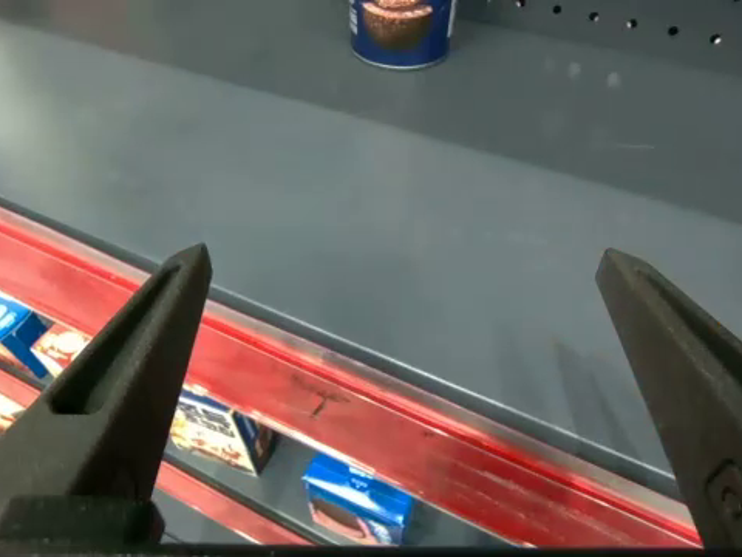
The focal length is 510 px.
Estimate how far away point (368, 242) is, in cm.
21.1
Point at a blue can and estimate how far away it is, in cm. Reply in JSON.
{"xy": [402, 31], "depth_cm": 27.9}
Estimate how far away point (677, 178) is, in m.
0.232
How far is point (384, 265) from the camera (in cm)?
20.3
